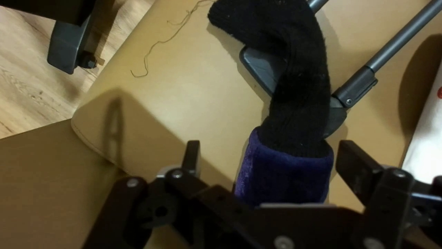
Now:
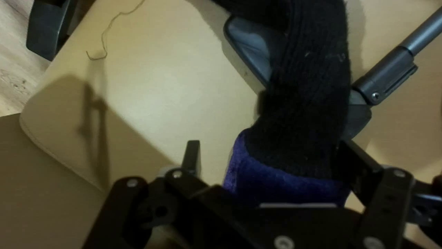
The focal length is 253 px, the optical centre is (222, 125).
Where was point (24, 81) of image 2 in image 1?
[41, 92]
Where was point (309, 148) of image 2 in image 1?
[303, 137]
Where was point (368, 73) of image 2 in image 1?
[343, 85]
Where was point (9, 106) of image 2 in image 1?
[26, 115]
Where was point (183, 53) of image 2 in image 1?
[207, 71]
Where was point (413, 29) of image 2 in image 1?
[374, 53]
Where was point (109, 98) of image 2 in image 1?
[149, 106]
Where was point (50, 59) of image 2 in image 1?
[70, 72]
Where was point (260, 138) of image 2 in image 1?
[269, 131]
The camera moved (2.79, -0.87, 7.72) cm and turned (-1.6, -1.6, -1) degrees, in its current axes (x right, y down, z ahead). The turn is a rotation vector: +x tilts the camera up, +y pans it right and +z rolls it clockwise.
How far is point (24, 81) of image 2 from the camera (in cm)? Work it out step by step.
In image 1: (41, 92)
Lens distortion: small
With the camera's turn undone = (41, 92) rotated by (1.6, 1.6, 1) degrees = (51, 82)
Parallax in x = 51 - 24 = 27 px
Pixels from centre = 51 - 222 = -171 px
Depth = (focal length * move right - pixels from centre * move ahead) / parallax = (253 * 2.79 - (-171) * 7.72) / 27 = (705.87 - (-1320.12)) / 27 = 2025.99 / 27 = 75.0 cm
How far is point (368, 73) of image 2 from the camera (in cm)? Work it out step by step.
In image 1: (343, 85)
Lens distortion: small
With the camera's turn undone = (343, 85) rotated by (1.6, 1.6, 1) degrees = (353, 79)
Parallax in x = 353 - 368 = -15 px
Pixels from centre = 353 - 222 = 131 px
Depth = (focal length * move right - pixels from centre * move ahead) / parallax = (253 * 2.79 - 131 * 7.72) / (-15) = (705.87 - 1011.32) / (-15) = -305.45 / (-15) = 20.4 cm
